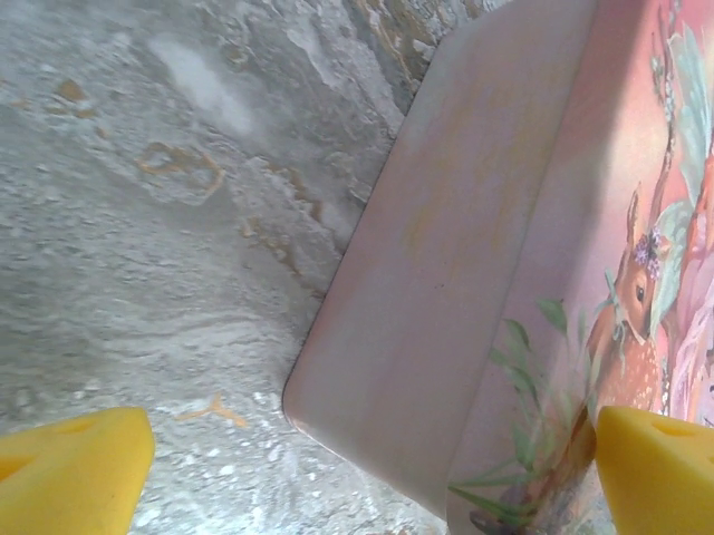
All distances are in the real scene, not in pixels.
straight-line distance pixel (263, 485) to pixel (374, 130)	0.127 m
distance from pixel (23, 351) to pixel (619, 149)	0.143 m
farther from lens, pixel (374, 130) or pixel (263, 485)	Pixel (374, 130)
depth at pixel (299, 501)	0.146 m
